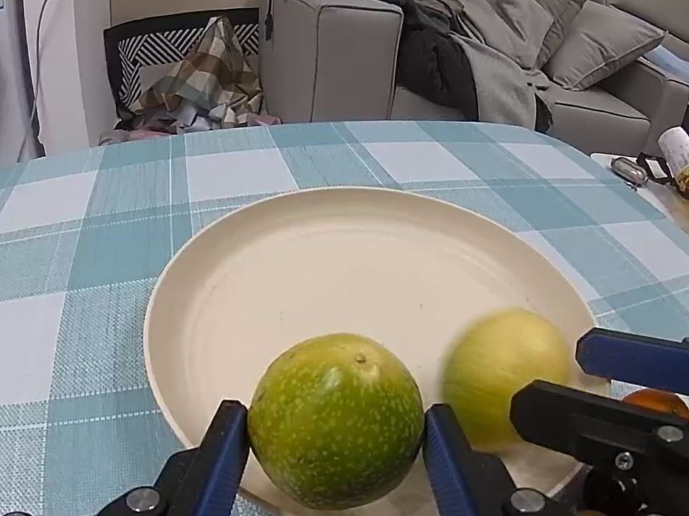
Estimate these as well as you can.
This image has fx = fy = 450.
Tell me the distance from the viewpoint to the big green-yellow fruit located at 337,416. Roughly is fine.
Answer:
10 centimeters.
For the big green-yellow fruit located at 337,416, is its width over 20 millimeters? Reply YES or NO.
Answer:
YES.
